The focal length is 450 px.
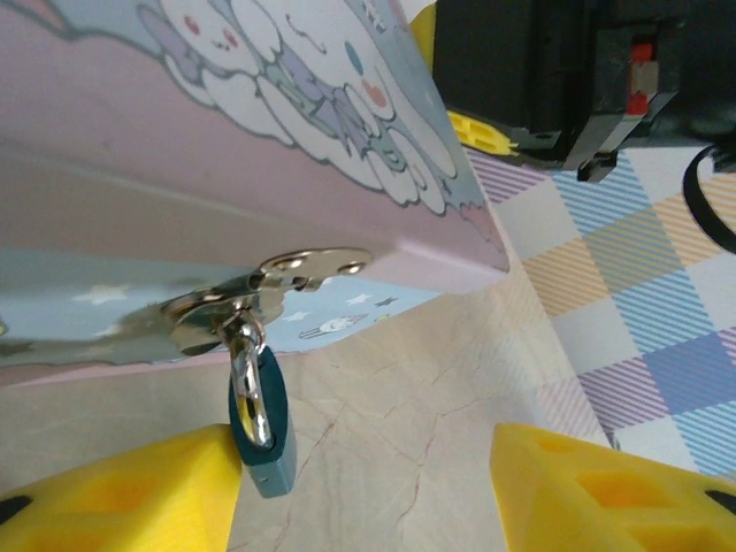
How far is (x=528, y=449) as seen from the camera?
3.01 inches

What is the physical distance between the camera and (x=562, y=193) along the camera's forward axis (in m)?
0.599

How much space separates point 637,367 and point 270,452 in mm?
644

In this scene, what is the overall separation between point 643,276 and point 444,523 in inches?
20.38

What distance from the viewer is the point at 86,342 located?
0.254ft

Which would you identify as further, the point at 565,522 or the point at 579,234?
the point at 579,234

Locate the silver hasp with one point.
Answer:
(267, 280)

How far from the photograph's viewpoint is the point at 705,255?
21.32 inches

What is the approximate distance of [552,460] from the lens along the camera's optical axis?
0.072 meters

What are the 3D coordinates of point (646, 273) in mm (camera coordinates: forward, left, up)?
(571, -364, 6)

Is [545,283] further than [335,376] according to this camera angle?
Yes

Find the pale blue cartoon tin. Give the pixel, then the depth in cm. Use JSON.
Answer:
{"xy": [230, 127], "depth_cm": 5.6}

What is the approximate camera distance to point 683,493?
0.206 ft

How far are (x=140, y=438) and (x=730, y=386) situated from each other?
685mm

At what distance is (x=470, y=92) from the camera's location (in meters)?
0.154

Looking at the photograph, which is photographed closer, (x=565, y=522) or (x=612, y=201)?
(x=565, y=522)

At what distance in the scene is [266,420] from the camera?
0.266 ft

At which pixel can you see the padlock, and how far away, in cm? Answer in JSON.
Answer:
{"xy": [260, 416], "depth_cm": 7.9}

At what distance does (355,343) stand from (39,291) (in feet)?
0.455

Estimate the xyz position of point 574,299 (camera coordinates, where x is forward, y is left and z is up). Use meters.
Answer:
(0.613, -0.290, -0.030)
